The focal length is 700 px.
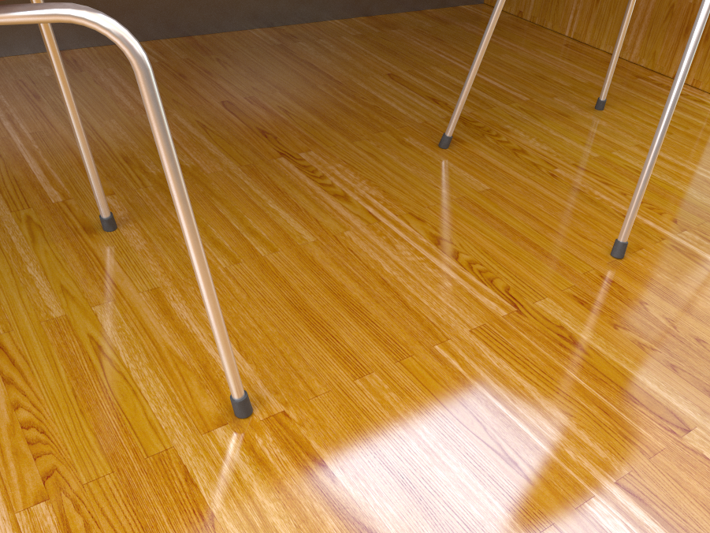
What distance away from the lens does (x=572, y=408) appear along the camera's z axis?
0.70m

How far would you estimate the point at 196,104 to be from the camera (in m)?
1.23

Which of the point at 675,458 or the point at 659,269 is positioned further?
the point at 659,269

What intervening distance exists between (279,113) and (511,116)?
0.43 metres

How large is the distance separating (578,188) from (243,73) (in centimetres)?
68

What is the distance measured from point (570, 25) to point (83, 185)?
130cm

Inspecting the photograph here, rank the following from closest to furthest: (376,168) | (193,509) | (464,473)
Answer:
(193,509) → (464,473) → (376,168)

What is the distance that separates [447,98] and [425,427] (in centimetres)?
85

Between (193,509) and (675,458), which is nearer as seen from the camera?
(193,509)

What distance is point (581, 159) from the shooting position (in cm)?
118

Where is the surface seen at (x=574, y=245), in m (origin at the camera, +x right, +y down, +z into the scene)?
(0.30, -0.03, 0.96)

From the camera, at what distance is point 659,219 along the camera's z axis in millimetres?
1037

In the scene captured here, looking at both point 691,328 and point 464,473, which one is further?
point 691,328

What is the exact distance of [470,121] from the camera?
1.27 meters

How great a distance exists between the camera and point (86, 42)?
1.40m

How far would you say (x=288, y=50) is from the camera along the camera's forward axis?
150 cm

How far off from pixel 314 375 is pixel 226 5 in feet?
3.60

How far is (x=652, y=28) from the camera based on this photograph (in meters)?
1.58

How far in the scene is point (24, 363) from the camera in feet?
2.24

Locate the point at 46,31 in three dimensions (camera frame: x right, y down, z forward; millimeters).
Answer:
(-305, -233, 693)

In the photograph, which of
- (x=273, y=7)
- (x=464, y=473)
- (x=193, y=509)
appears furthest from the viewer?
(x=273, y=7)

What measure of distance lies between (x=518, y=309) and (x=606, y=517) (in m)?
0.28

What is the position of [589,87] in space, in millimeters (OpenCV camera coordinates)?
(496, -379, 1481)
